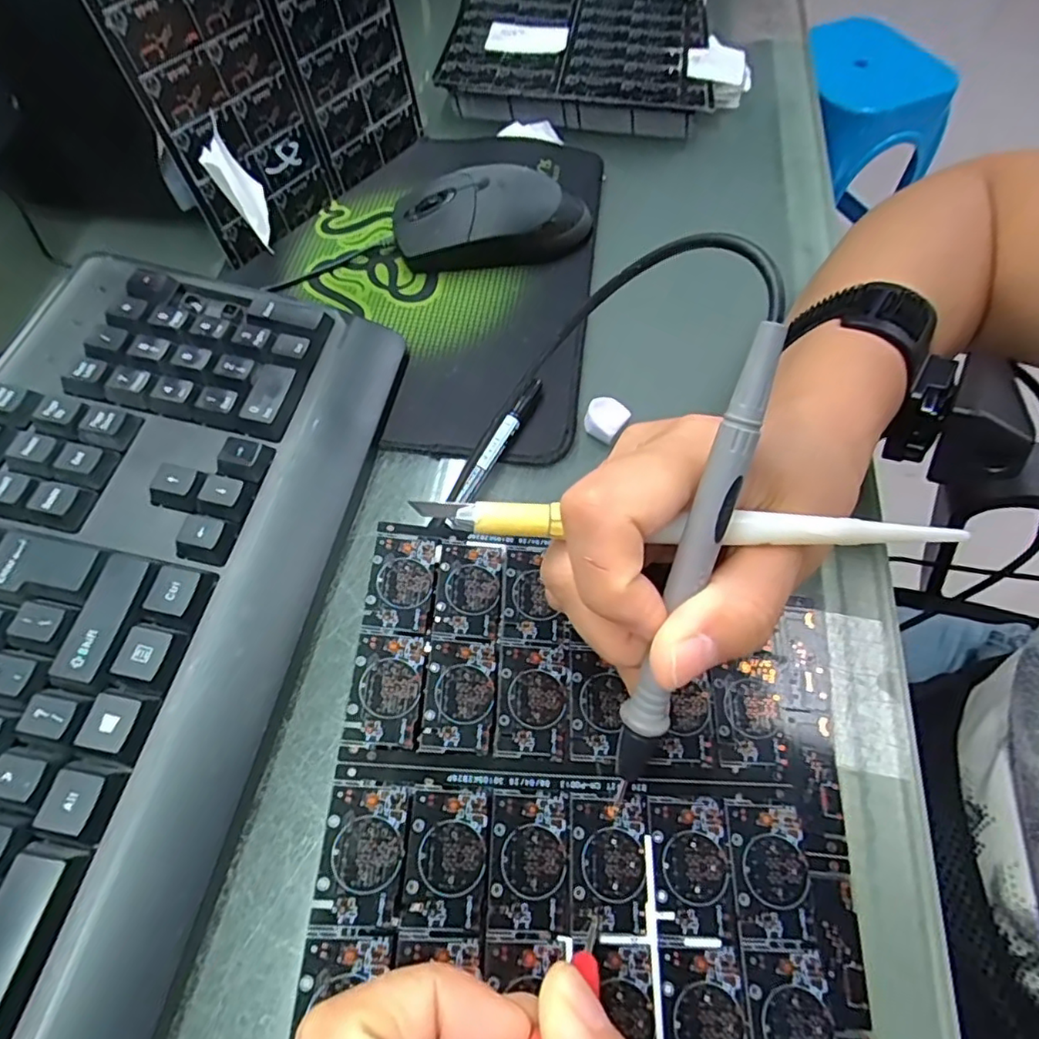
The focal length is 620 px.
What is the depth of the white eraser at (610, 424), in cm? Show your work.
Endpoints: (618, 400), (592, 438)
True size ≈ 2.2 cm
Size in pixels = √((618 - 592)² + (438 - 400)²) = 46 px
Depth = focal length · true size / size in pixels = 620 · 2.2 / 46 = 29.7 cm
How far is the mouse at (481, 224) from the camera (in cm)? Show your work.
Endpoints: (392, 229), (591, 212)
True size ≈ 11.5 cm
Size in pixels = √((591 - 392)² + (229 - 212)²) = 200 px
Depth = focal length · true size / size in pixels = 620 · 11.5 / 200 = 35.6 cm
